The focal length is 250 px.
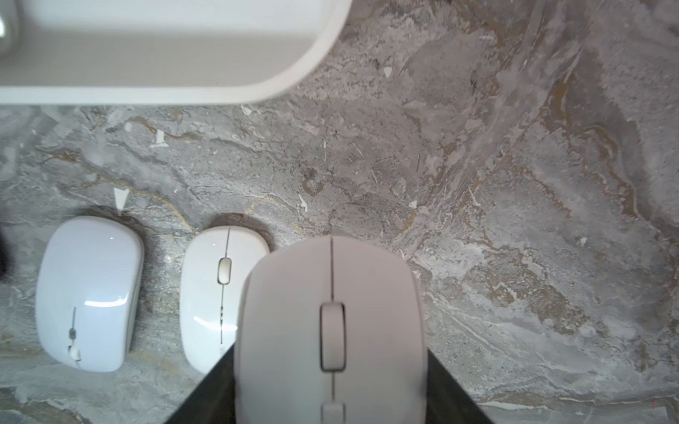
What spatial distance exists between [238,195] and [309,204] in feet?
0.167

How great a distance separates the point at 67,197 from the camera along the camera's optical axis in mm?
162

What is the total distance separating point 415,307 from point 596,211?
8.90 inches

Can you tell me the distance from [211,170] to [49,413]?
0.790 ft

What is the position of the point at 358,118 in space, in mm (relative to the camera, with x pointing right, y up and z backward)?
(12, 60, -169)

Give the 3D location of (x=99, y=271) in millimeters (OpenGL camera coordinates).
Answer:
(-157, -36, -155)

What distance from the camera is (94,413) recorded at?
0.660ft

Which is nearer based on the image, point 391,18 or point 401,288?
point 401,288

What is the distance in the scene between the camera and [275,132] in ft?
0.544

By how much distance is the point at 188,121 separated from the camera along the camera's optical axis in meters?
0.159

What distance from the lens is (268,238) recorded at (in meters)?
0.182

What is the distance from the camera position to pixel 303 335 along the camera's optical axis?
0.219 feet

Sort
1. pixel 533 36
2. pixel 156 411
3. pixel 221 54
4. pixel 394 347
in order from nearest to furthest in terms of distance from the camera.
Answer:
pixel 394 347 → pixel 221 54 → pixel 533 36 → pixel 156 411

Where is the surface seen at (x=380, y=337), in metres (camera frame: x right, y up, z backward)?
(0.011, -0.032, -0.068)

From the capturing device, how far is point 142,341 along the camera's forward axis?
7.52 inches

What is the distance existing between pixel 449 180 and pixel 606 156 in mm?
121

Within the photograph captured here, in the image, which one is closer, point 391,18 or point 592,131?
point 391,18

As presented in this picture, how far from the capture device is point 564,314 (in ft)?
0.738

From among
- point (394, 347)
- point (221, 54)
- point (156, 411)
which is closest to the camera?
point (394, 347)

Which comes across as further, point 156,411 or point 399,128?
point 156,411

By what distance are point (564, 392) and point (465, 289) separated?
154mm

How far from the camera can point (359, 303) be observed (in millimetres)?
69

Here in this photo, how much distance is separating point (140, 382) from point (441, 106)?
12.18 inches
